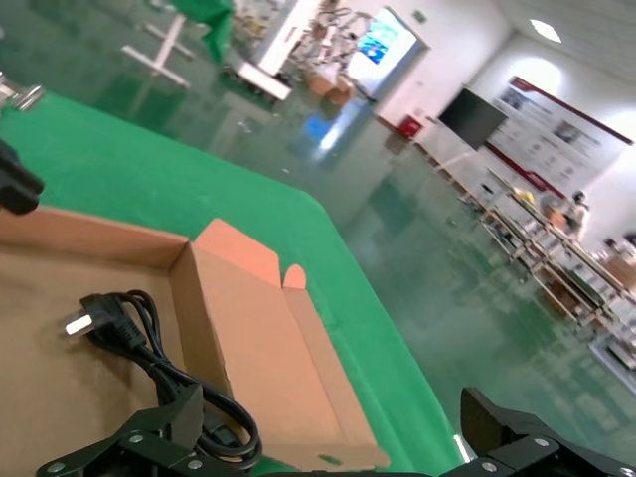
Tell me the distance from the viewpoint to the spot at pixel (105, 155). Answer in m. 0.57 metres.
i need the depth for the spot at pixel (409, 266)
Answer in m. 3.20 metres.
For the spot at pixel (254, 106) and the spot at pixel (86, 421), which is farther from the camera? The spot at pixel (254, 106).
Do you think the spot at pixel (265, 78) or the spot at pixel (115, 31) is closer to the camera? The spot at pixel (115, 31).
